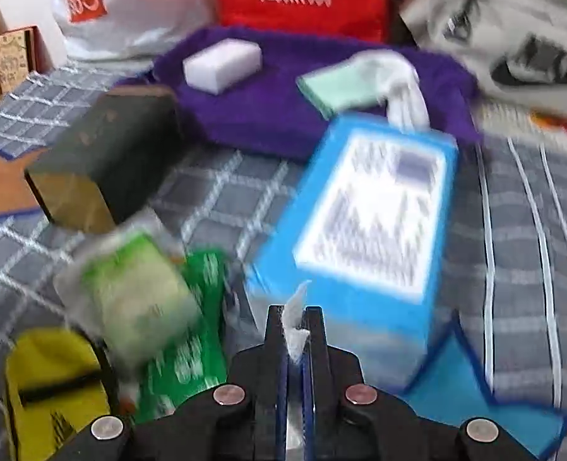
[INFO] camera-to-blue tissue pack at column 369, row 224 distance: 7.8 inches
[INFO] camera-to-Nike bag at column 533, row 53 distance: 13.3 inches
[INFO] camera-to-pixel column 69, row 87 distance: 17.7 inches
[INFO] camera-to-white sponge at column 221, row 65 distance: 15.1 inches
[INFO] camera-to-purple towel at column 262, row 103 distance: 15.0 inches
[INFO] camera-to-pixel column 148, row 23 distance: 17.4 inches
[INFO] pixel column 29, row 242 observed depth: 10.6 inches
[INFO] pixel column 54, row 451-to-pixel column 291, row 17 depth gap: 11.5 inches
